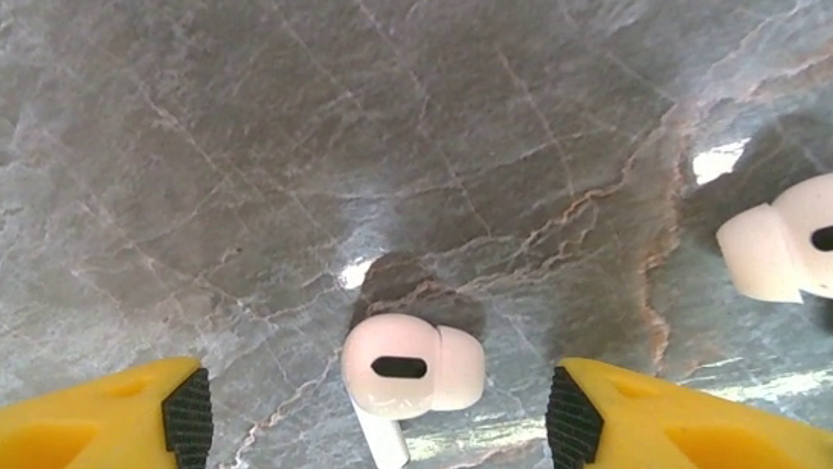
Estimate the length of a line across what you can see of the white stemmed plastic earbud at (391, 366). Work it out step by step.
True size ≈ 1.7 cm
Edges: (356, 327), (432, 410)
Apparent size = √((432 − 356)² + (410 − 327)²) = 113 px
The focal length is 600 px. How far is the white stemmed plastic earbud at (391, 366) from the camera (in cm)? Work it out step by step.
Distance from the camera = focal length × true size ÷ apparent size = 600 × 1.7 ÷ 113 = 9.0 cm
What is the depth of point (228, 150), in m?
0.089
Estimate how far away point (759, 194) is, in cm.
8.1
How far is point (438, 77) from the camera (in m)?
0.080
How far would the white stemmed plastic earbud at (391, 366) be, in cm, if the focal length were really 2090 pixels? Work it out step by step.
Distance from the camera = focal length × true size ÷ apparent size = 2090 × 1.7 ÷ 113 = 31.4 cm
